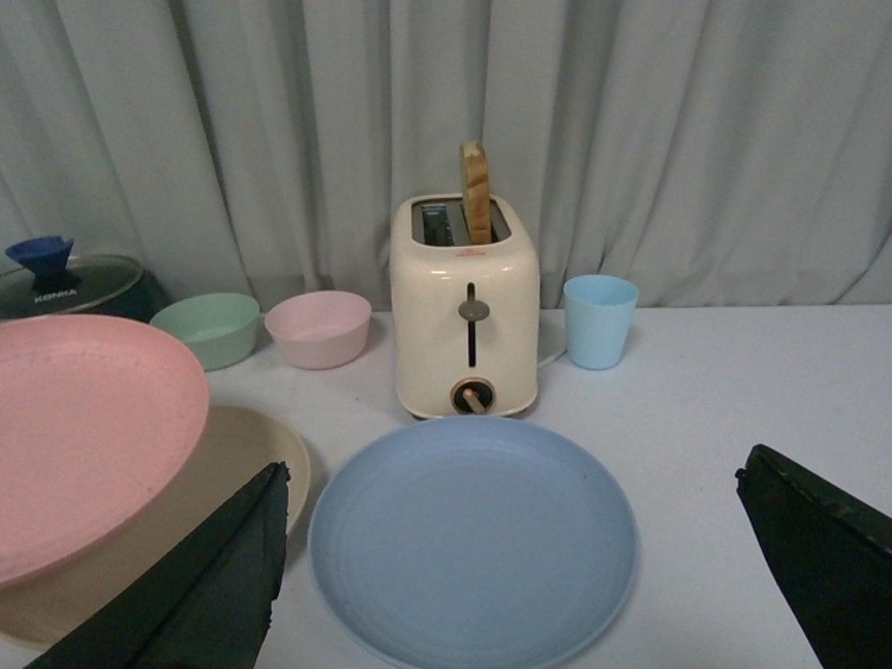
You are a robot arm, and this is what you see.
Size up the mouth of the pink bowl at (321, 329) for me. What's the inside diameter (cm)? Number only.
10.8

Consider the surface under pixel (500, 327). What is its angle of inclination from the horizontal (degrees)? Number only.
85

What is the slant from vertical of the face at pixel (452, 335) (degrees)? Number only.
4

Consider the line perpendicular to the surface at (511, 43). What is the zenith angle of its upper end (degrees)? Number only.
87

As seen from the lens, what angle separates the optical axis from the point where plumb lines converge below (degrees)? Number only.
60

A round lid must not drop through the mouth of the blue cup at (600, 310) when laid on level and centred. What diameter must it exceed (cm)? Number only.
7.1

